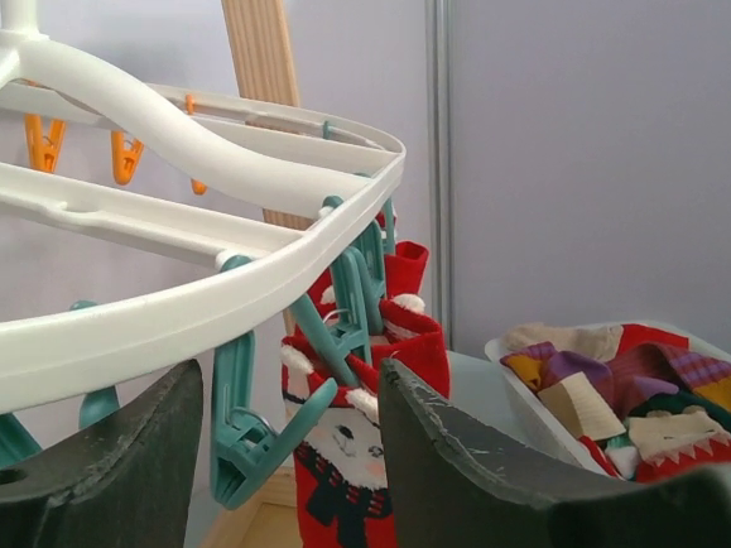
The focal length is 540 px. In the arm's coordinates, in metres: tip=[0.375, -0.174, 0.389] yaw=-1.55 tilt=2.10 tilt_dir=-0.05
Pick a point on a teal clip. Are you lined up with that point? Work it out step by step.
Teal clip: at (250, 447)
Spot straight below the gripper: (290, 369)
Gap right in the image ≈ -0.013 m
Gap up in the image ≈ -0.007 m
Image right, in the arm's axes = (cos(yaw), sin(yaw)) = (cos(-1.55), sin(-1.55)) = (0.021, -1.000)
Image up, in the arm's axes = (-sin(yaw), cos(yaw)) = (1.000, 0.021)
Move = gap right × image right + gap up × image up = -0.013 × (0.021, -1.000) + (-0.007) × (1.000, 0.021) = (-0.007, 0.013) m
Target = tip + move = (0.375, -0.174) + (-0.007, 0.013) = (0.368, -0.161) m
Length of the move = √((-0.007)² + 0.013²) = 0.015 m
Lined up (within 0.02 m)? 0.015 < 0.02, so yes
